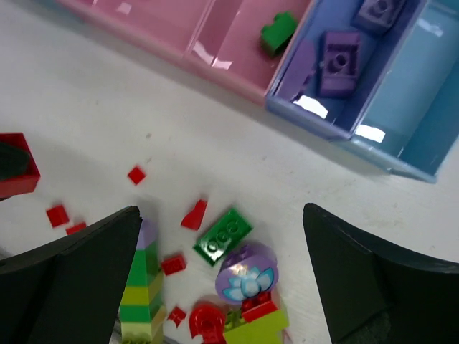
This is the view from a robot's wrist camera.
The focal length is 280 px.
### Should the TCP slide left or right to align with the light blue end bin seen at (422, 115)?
right

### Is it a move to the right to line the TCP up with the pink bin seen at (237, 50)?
Yes

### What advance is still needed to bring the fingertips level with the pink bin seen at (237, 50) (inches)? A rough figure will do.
The pink bin seen at (237, 50) is 8 in ahead.

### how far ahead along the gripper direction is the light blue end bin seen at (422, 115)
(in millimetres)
I'd say 142 mm.

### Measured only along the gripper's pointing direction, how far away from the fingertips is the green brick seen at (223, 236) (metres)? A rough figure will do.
0.06 m.

